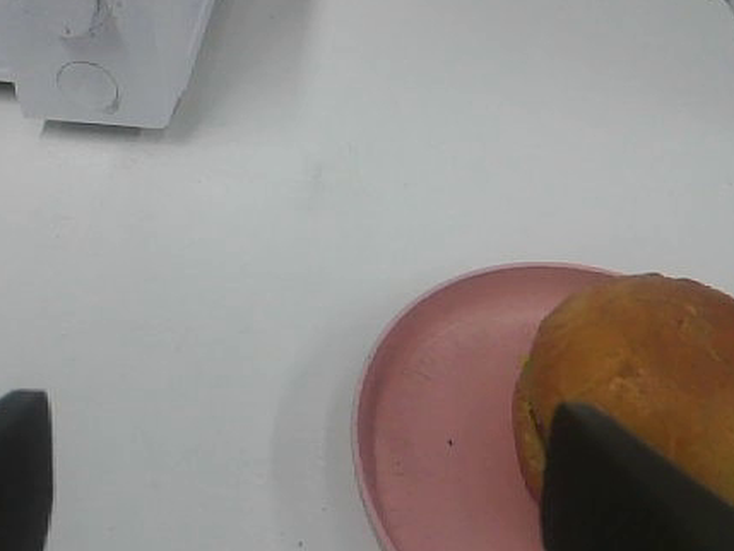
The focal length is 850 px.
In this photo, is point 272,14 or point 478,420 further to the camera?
point 272,14

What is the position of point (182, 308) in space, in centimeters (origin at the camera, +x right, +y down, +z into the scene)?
(-9.7, 1.8, 44.6)

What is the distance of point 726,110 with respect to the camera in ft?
1.919

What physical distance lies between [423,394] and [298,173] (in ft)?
0.570

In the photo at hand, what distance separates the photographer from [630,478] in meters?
0.101

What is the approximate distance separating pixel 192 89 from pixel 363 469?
0.308m

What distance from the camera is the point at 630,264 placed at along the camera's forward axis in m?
0.488

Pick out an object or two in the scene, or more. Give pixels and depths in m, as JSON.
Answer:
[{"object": "shallow round pink plate", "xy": [445, 454], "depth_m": 0.395}]

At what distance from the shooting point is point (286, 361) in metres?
0.429

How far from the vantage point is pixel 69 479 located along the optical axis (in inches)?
14.97

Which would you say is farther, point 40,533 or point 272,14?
point 272,14

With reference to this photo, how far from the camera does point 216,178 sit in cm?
51.2

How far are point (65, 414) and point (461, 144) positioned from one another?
0.290 meters

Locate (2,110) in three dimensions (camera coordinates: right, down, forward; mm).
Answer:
(-238, -108, 541)

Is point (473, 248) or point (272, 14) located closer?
point (473, 248)

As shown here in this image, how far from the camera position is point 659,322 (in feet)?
1.059

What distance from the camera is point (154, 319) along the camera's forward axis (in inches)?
17.33

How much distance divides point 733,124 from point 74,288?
42.7 cm
